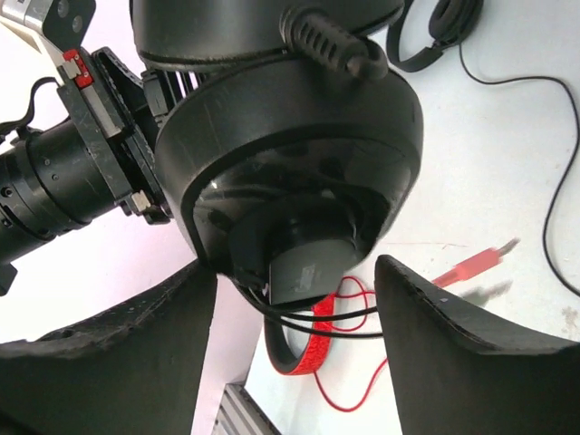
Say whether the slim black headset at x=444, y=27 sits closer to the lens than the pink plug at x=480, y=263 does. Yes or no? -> No
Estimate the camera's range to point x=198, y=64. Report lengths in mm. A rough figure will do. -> 84
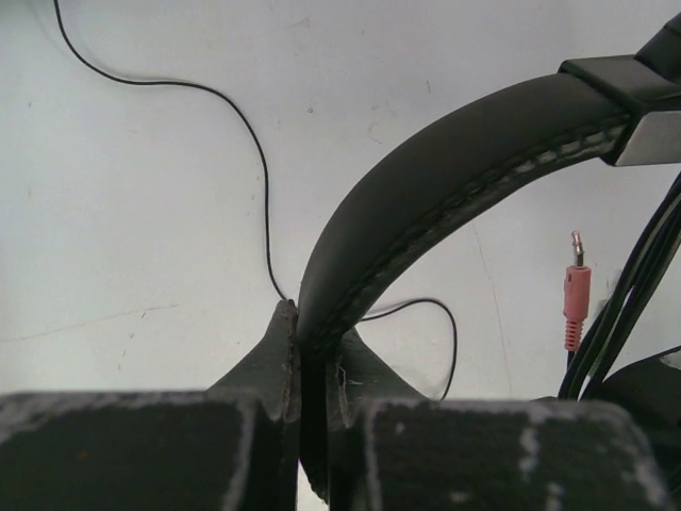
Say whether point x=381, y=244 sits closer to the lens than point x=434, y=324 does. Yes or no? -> Yes
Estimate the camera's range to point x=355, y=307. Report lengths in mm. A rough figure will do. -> 91
